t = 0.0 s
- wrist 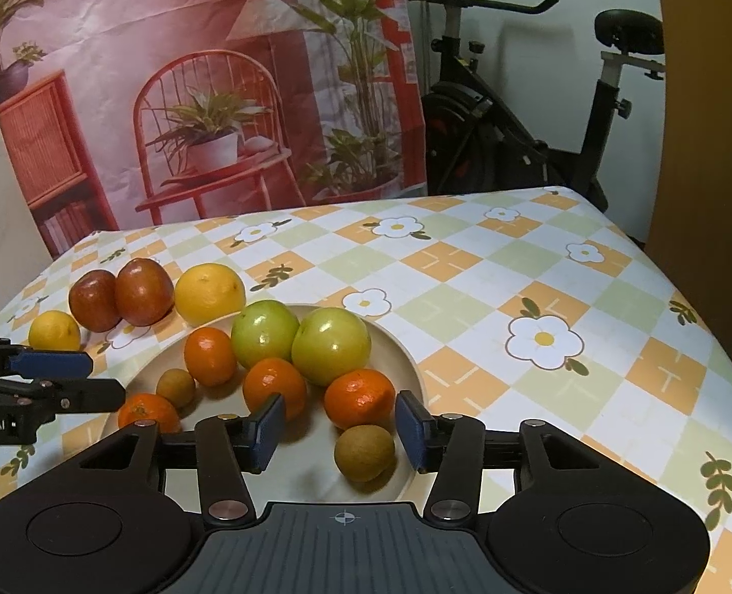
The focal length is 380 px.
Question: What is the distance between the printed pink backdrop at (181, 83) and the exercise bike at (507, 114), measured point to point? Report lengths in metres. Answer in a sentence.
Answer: The estimated distance from the exercise bike at (507, 114) to the printed pink backdrop at (181, 83) is 0.942m.

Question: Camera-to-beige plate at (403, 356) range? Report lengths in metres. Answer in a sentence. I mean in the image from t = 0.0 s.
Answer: In camera coordinates, the beige plate at (403, 356) has a depth of 0.207m.

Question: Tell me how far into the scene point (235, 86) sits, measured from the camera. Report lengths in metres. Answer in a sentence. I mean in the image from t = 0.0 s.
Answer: The estimated depth of point (235, 86) from the camera is 0.843m.

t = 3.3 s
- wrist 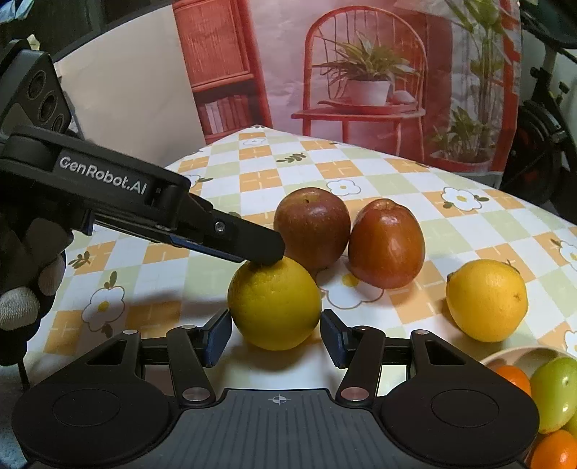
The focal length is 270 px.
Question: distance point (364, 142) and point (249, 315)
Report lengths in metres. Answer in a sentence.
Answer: The vector from point (364, 142) to point (249, 315) has a length of 0.833m.

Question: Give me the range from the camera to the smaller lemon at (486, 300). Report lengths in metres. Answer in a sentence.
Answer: The smaller lemon at (486, 300) sits 0.125m from the camera.

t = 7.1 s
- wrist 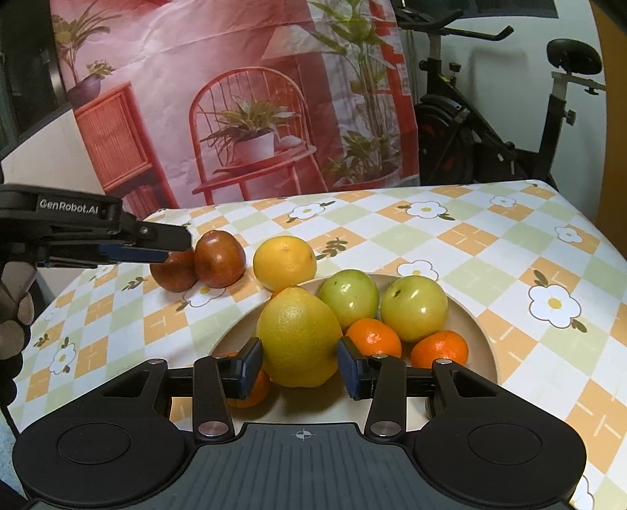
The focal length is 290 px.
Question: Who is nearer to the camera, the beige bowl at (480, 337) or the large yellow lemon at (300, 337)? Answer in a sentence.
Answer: When the beige bowl at (480, 337) and the large yellow lemon at (300, 337) are compared by distance to the camera, the closer is the large yellow lemon.

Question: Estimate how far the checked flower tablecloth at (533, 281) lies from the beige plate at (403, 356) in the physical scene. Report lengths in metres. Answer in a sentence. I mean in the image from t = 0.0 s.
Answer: The estimated distance from the checked flower tablecloth at (533, 281) to the beige plate at (403, 356) is 0.154m.

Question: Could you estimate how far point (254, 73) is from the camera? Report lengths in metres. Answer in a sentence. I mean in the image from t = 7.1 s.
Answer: The scene depth at point (254, 73) is 0.781m.

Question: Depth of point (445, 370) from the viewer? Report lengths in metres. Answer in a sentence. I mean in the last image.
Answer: Looking through the camera, point (445, 370) is about 0.082m away.

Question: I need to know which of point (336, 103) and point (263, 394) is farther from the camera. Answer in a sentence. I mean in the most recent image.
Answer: Given point (336, 103) and point (263, 394), the farther one from the lens is point (336, 103).

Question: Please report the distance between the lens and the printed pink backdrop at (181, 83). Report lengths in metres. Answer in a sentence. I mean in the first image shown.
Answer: The printed pink backdrop at (181, 83) is at a depth of 0.757m.

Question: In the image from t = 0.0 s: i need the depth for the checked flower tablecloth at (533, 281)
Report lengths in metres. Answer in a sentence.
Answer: The distance from the camera to the checked flower tablecloth at (533, 281) is 0.292m.

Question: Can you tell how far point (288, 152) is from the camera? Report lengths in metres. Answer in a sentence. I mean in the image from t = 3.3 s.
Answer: The z-distance from the camera to point (288, 152) is 0.421m.

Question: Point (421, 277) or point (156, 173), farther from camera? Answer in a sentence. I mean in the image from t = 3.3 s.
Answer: Out of point (421, 277) and point (156, 173), the one further from the camera is point (421, 277).

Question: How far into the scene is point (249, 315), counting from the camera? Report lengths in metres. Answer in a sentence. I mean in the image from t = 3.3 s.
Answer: The camera is separated from point (249, 315) by 0.126m.

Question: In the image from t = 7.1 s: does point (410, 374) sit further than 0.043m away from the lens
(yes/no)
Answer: yes

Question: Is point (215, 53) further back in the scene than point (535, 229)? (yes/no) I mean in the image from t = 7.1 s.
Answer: yes

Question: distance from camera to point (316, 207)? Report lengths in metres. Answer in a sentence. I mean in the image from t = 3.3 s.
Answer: From where the picture was taken, point (316, 207) is about 0.195m away.

